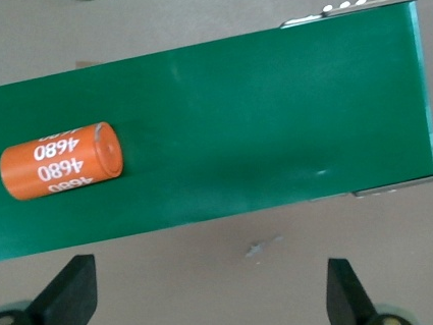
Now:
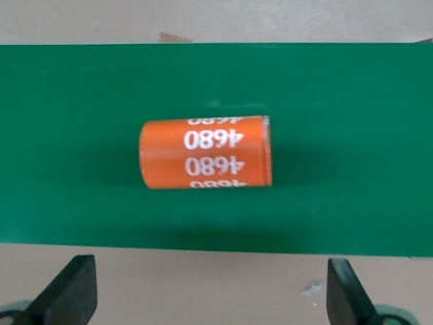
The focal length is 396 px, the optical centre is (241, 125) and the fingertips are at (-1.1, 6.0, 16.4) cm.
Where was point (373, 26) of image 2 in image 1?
[250, 21]
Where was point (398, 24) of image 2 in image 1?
[270, 15]
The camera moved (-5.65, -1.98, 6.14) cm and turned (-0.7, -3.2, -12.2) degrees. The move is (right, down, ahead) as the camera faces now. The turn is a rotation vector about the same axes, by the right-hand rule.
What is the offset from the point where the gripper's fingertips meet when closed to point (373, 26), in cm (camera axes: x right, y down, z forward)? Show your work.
Match in image 1: (250, 21)
Lens distortion: small
Without the rotation = (250, 21) rotated by (0.7, 3.2, 12.2) degrees = (295, 22)
Parallax in x = 295 - 373 = -78 px
Pixels from centre = 295 - 241 = 54 px
Depth = (focal length * move right - pixels from centre * move ahead) / parallax = (396 * (-5.65) - 54 * 6.14) / (-78) = (-2237.4 - 331.56) / (-78) = -2568.96 / (-78) = 32.9 cm
Right of the camera = (x - centre x) * depth / focal length = (373 - 241) * 32.9 / 396 = 11.0 cm
Down from the camera = (y - centre y) * depth / focal length = (26 - 125) * 32.9 / 396 = -8.2 cm
From the fingertips = (right, down, depth) - fingertips = (11.0, -8.2, 32.9) - (-1.1, 6.0, 16.4) = (12.1, -14.2, 16.5) cm
Would the fingertips close on that exact spot? no
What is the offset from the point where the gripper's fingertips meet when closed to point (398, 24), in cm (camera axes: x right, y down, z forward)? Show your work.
Match in image 1: (270, 15)
Lens distortion: small
Without the rotation = (270, 15) rotated by (0.7, 3.2, 12.2) degrees = (316, 20)
Parallax in x = 316 - 398 = -82 px
Pixels from centre = 316 - 241 = 75 px
Depth = (focal length * move right - pixels from centre * move ahead) / parallax = (396 * (-5.65) - 75 * 6.14) / (-82) = (-2237.4 - 460.5) / (-82) = -2697.9 / (-82) = 32.9 cm
Right of the camera ≈ 13.2 cm
Down from the camera ≈ -8.4 cm
From the fingertips = (right, down, depth) - fingertips = (13.2, -8.4, 32.9) - (-1.1, 6.0, 16.4) = (14.3, -14.4, 16.5) cm
Would the fingertips close on that exact spot? no
